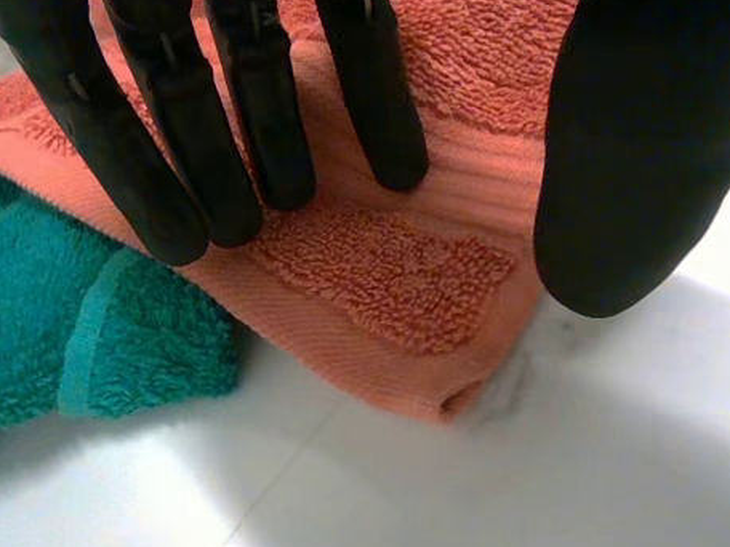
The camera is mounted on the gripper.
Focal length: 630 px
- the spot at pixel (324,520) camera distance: 115 mm.
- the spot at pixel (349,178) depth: 147 mm.
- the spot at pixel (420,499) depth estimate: 110 mm.
